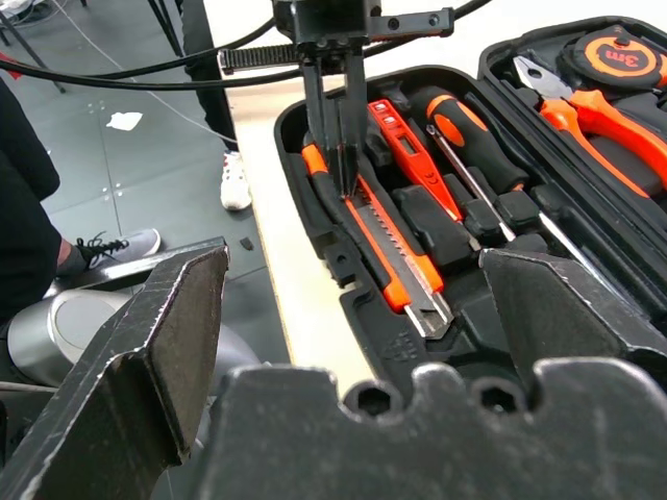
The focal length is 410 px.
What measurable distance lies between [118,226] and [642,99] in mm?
1202

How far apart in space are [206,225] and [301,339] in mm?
991

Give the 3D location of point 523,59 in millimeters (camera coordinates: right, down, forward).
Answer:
(130, -126, 277)

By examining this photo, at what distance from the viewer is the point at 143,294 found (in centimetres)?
6.9

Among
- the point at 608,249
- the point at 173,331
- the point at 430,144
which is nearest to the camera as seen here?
the point at 173,331

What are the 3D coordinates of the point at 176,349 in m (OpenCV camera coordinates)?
(-0.025, 0.016, 0.066)

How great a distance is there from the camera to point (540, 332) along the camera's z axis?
7.8 centimetres

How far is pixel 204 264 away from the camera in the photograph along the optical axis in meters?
0.089

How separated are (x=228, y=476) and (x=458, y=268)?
0.187 metres

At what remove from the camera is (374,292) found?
197 millimetres

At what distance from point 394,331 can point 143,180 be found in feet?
4.086

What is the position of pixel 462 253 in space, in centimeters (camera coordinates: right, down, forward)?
(6.7, 0.3, 21.0)

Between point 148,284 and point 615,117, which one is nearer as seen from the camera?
point 148,284

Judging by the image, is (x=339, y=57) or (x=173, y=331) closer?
(x=173, y=331)

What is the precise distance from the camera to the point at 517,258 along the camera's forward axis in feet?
0.285

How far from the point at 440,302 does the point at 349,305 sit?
1.71 inches

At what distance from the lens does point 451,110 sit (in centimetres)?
25.6

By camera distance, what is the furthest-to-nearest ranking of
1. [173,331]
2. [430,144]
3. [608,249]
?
[430,144]
[608,249]
[173,331]

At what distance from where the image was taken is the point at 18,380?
0.329 meters

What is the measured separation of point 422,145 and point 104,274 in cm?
94.9

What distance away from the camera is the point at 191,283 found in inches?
2.95

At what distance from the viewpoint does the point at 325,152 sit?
226 millimetres

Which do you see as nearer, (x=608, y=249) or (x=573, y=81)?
(x=608, y=249)
